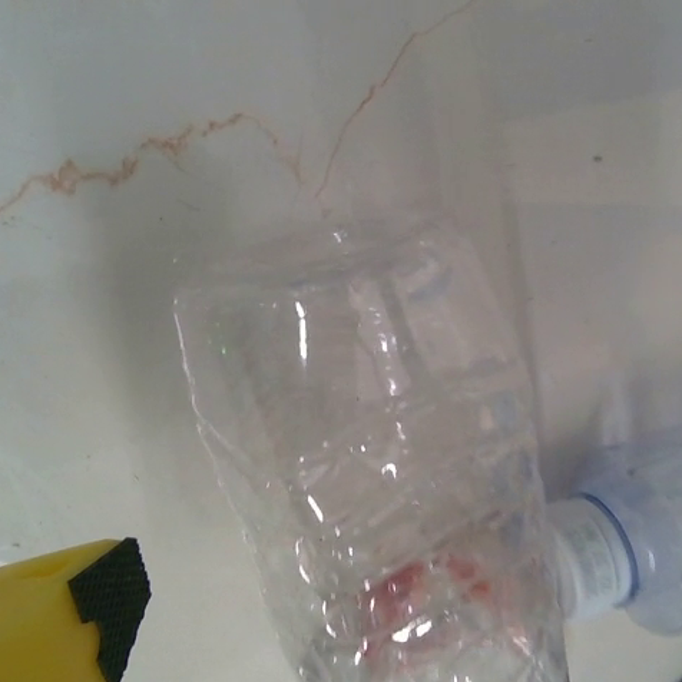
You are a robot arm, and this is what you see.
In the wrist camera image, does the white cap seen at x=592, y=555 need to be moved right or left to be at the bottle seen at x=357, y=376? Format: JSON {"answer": "left"}
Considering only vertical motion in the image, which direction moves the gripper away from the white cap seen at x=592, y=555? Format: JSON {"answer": "up"}
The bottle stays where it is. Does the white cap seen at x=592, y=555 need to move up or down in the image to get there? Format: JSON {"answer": "up"}
